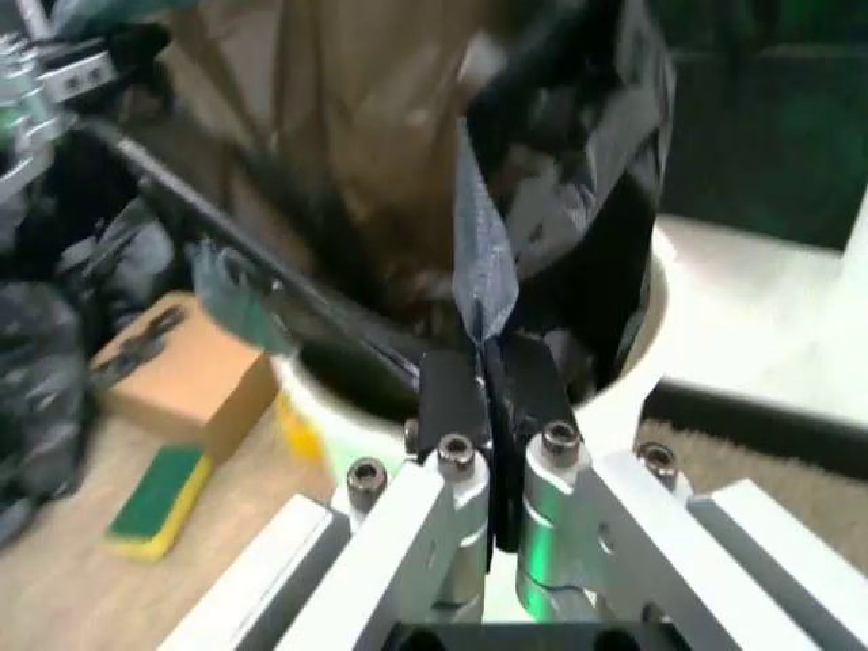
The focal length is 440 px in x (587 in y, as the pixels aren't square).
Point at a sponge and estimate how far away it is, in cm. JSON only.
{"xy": [145, 528], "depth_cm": 50.2}
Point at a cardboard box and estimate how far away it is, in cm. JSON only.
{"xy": [206, 389], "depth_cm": 60.3}
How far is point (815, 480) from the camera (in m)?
0.452
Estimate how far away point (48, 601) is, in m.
0.485
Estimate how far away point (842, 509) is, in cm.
43.1
